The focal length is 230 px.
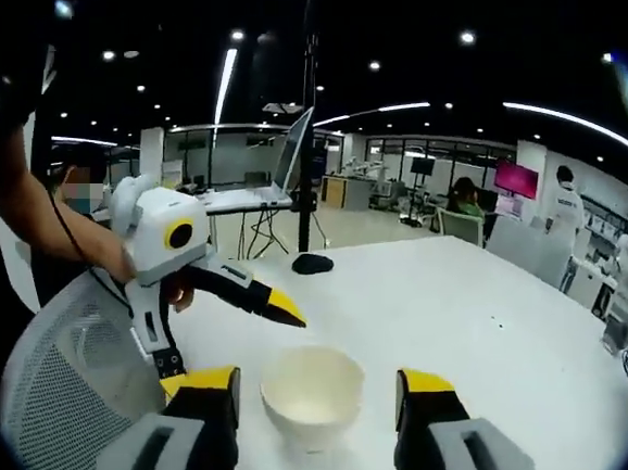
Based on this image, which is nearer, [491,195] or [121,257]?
[121,257]

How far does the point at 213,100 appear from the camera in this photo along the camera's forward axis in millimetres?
4210

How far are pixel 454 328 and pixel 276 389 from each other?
1.244 feet

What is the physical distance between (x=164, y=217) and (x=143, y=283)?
0.06 meters

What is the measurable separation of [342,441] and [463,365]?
9.17 inches

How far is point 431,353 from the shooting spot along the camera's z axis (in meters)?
0.30

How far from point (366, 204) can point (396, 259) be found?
15.419ft

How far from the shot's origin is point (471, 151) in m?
4.21

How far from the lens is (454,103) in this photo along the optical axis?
10.393 feet

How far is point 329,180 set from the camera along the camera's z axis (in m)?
5.36

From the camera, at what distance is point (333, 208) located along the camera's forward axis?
521.2cm

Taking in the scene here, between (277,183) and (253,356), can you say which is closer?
(253,356)

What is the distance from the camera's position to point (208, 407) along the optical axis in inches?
2.38

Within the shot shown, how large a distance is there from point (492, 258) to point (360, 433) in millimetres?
968

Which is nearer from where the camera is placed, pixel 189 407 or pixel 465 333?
pixel 189 407

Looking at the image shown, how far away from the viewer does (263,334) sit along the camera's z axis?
1.080 ft

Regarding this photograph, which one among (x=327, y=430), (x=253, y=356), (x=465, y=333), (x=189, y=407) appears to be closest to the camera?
(x=189, y=407)

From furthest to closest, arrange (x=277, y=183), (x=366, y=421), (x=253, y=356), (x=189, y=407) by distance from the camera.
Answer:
1. (x=277, y=183)
2. (x=253, y=356)
3. (x=366, y=421)
4. (x=189, y=407)

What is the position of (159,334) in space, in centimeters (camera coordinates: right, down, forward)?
(-11.9, 7.2, 13.3)

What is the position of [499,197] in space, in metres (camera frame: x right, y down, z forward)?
(2.362, -0.576, 2.206)

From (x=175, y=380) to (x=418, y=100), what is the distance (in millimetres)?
5104

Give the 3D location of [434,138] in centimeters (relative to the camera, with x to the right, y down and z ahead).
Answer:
(289.3, -245.6, 470.3)

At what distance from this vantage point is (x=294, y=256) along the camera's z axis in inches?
25.12
